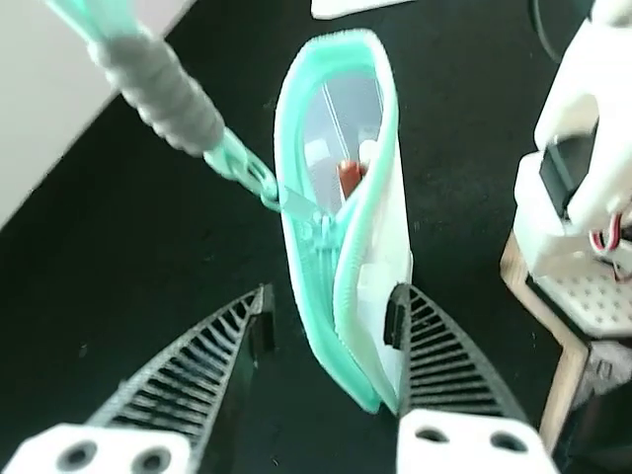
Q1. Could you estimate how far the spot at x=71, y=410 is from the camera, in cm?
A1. 45.1

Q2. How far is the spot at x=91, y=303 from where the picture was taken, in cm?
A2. 50.1

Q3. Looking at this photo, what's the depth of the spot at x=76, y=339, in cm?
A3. 47.9

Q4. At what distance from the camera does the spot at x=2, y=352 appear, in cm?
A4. 46.7

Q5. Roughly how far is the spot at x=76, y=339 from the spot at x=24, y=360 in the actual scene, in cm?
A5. 5.2

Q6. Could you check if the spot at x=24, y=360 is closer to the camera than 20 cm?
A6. nope

